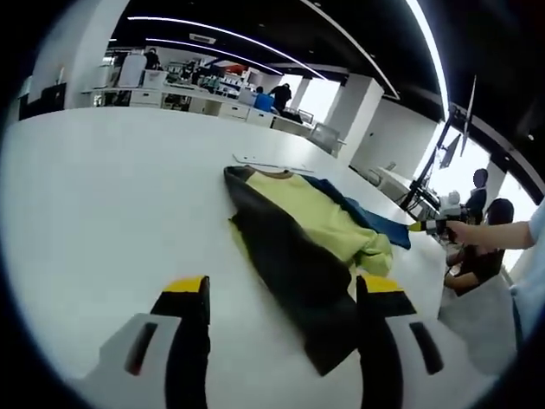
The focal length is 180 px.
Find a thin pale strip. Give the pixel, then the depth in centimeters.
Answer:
(272, 163), 54.0 centimeters

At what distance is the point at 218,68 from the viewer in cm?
423.0

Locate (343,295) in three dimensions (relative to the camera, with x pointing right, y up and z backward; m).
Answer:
(0.083, -0.108, -0.186)

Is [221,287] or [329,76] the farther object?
[329,76]

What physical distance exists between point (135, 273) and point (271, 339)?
0.493 ft

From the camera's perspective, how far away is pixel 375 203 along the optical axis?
24.03 inches

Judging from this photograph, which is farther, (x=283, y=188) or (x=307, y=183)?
(x=307, y=183)

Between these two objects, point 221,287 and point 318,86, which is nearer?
point 221,287

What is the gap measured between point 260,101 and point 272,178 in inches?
96.55

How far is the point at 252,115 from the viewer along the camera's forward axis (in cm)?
223.1

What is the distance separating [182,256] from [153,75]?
2.237 meters

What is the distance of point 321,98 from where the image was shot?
16.818ft

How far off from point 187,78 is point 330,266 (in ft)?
19.995

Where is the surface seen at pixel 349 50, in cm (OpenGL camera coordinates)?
(156.7, 323.4, -255.2)

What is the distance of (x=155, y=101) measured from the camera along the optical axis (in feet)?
4.936

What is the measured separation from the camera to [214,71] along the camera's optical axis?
4240mm

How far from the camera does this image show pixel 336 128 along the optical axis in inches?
157.55

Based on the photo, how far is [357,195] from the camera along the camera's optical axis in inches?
23.44
